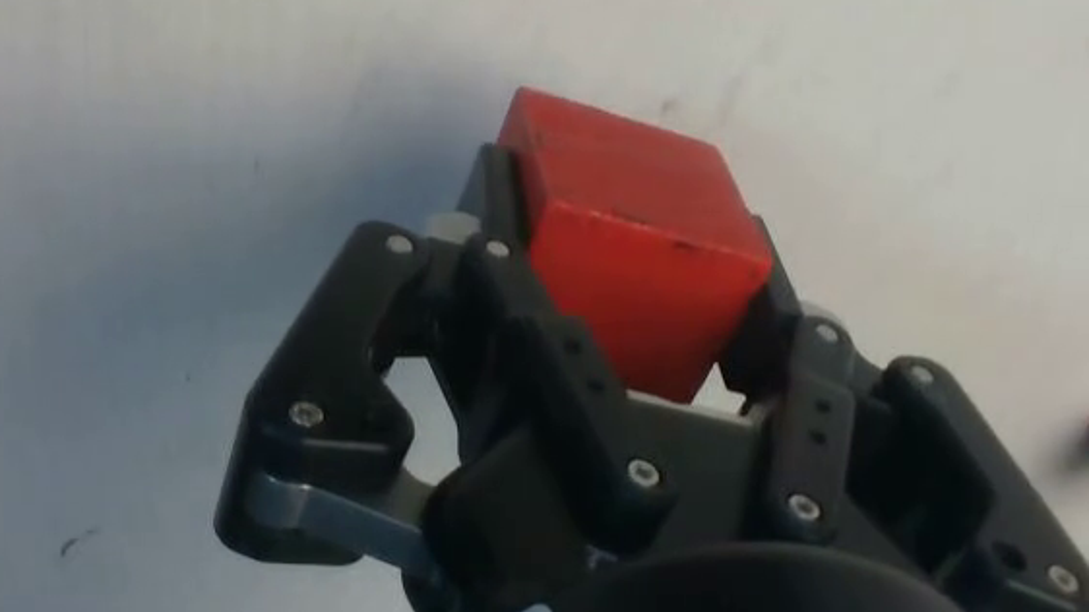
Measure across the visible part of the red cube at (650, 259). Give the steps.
Physical size ≈ 4.2 cm
Opposite edges: (527, 218), (757, 295)
Apparent size = √((757 - 527)² + (295 - 218)²) = 243 px
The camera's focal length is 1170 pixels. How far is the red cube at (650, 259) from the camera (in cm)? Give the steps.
Distance from the camera = focal length × physical size / apparent size = 1170 × 4.2 / 243 = 20.2 cm
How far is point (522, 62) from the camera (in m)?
0.308
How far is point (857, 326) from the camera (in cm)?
37.6
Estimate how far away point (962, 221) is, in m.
0.359
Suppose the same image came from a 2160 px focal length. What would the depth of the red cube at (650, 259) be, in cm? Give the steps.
Distance from the camera = focal length × physical size / apparent size = 2160 × 4.2 / 243 = 37.3 cm
